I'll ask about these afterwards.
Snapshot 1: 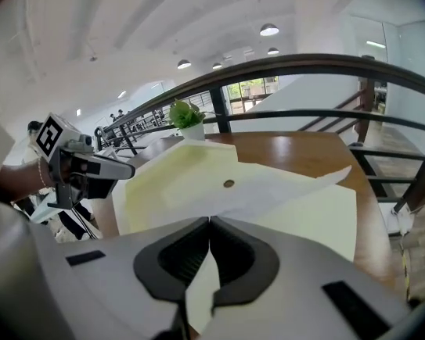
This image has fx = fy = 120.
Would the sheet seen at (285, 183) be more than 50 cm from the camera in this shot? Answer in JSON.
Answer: {"result": false}
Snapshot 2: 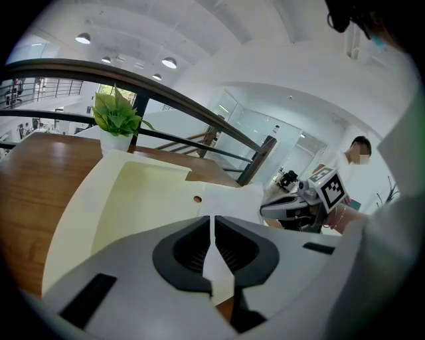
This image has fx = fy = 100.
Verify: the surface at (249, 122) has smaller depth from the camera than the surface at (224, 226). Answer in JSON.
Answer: {"result": false}
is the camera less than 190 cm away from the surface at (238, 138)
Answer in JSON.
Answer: {"result": true}
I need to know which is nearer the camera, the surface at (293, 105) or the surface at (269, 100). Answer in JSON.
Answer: {"result": "surface at (293, 105)"}
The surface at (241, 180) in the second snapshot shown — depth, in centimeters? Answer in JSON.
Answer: {"result_cm": 150.4}
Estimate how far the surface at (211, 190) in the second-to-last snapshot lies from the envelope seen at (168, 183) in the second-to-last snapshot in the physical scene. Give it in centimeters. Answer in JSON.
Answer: {"result_cm": 12.9}
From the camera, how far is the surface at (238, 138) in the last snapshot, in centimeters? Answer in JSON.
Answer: {"result_cm": 87.0}
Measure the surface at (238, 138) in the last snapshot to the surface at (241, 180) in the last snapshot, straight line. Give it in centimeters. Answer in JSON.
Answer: {"result_cm": 81.1}
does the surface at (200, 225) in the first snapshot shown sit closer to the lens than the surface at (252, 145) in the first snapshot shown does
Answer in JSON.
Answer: {"result": true}
